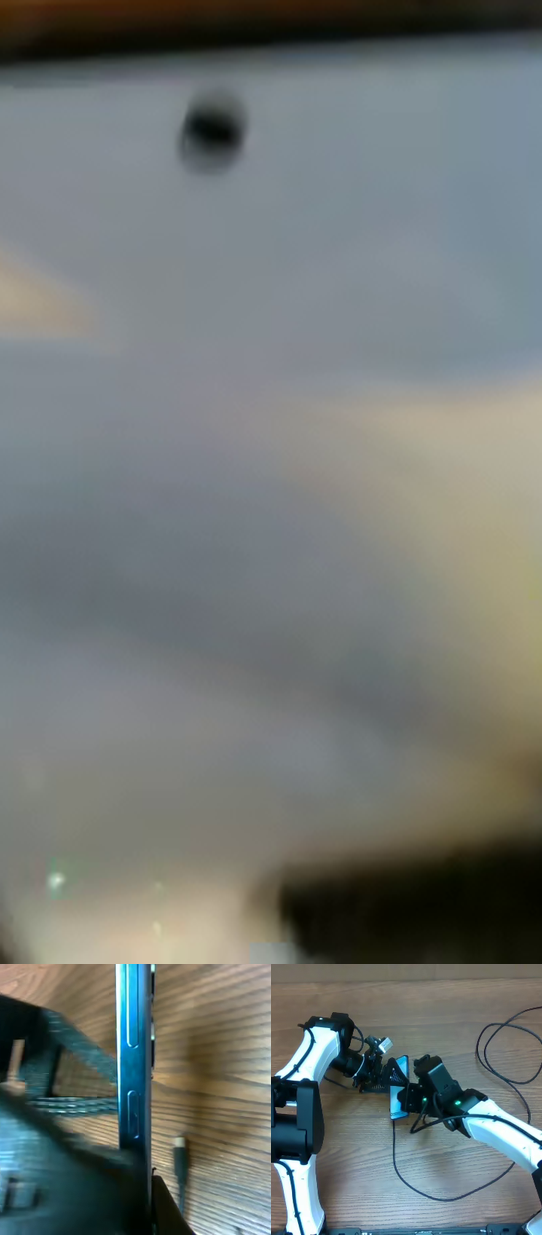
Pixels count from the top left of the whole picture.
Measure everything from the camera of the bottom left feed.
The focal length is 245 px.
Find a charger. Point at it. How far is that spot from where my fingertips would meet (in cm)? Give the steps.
Where the fingertips would meet: pixel (142, 1188), depth ≈ 9.5 cm
Charger: pixel (181, 1162), depth ≈ 17.9 cm
Forward = object depth - fingertip depth = 17.9 - 9.5 = 8.4 cm
Right of the fingertips ≈ 2.8 cm
Down from the fingertips ≈ 1.2 cm
Total distance = √(forward² + right² + down²) = √(8.4² + 2.8² + 1.2²) = 8.9 cm
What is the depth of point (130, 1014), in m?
0.07
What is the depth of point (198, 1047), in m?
0.18
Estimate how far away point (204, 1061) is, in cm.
17.3
